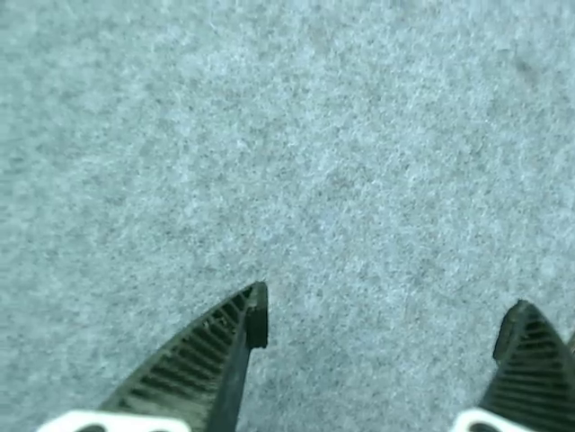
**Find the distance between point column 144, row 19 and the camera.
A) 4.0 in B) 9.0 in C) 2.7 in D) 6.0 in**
D

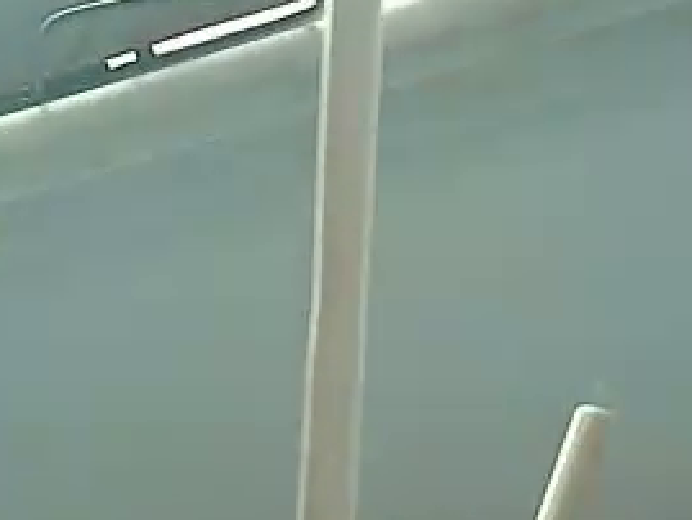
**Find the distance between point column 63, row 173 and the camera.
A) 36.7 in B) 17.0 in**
B

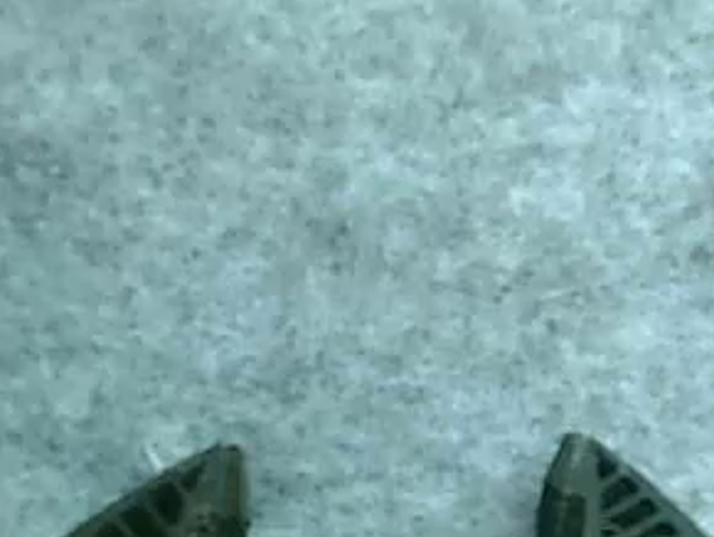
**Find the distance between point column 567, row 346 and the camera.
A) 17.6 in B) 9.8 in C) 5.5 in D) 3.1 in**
C

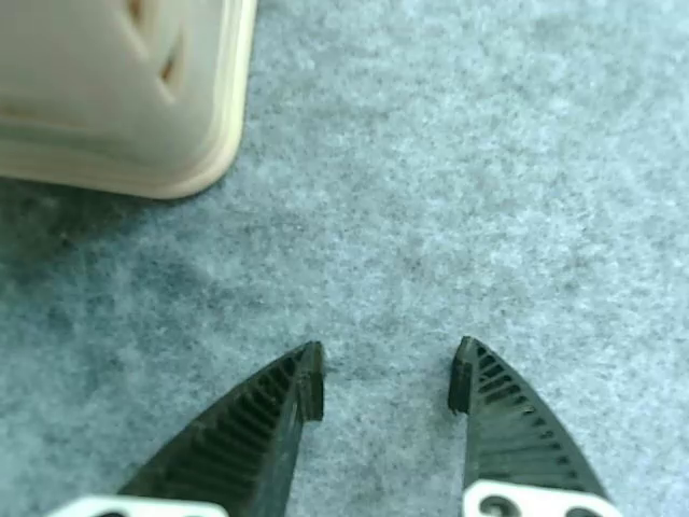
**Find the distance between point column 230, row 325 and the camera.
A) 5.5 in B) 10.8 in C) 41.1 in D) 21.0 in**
A

